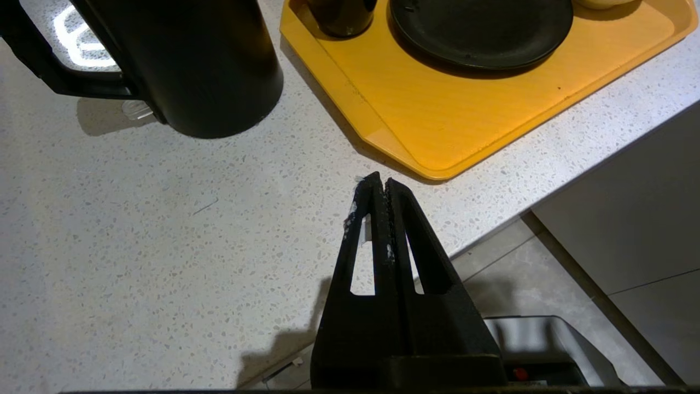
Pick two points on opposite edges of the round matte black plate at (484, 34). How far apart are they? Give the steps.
True size ~ 17.9 cm
Edges: (400, 34), (567, 34)
Size in pixels = 567 - 400 = 167 px
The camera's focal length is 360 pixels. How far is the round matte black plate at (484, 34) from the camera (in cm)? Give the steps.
Depth = focal length * true size / size in pixels = 360 * 17.9 / 167 = 38.6 cm
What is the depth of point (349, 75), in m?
0.383
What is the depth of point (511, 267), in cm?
113.5
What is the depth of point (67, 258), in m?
0.304
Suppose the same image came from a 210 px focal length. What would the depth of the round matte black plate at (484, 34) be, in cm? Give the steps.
Depth = focal length * true size / size in pixels = 210 * 17.9 / 167 = 22.5 cm
